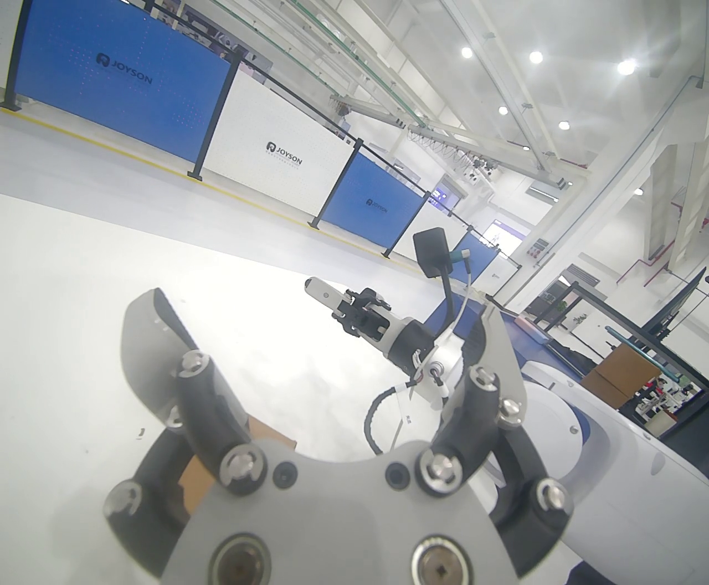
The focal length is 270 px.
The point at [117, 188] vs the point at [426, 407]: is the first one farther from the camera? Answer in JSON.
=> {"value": true}
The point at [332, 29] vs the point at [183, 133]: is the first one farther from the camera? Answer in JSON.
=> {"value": true}
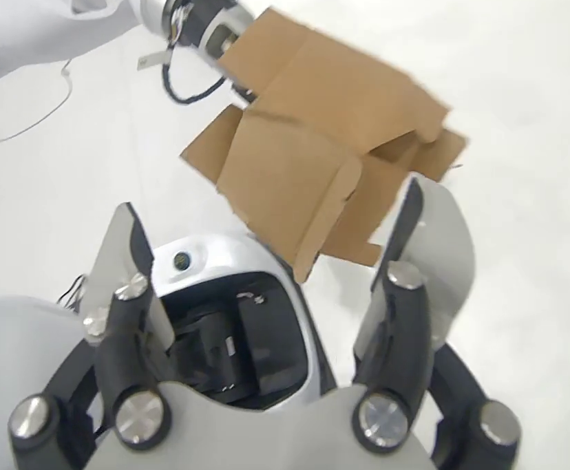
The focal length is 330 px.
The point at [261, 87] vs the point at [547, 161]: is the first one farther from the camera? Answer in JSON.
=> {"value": false}
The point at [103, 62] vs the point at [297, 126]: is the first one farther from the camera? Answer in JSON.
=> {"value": true}
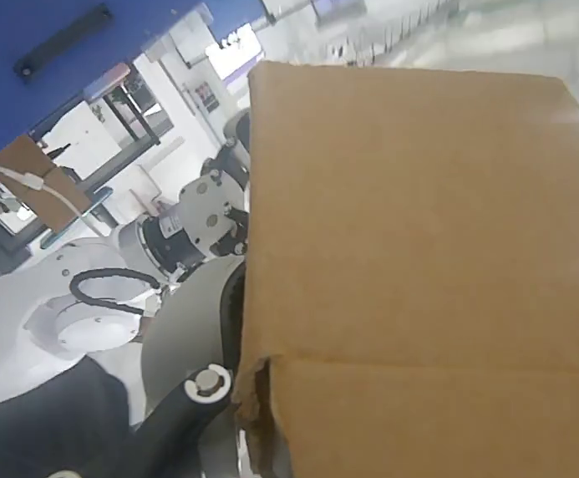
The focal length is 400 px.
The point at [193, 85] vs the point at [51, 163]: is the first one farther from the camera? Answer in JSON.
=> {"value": true}
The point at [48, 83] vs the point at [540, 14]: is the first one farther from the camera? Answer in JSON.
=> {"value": false}
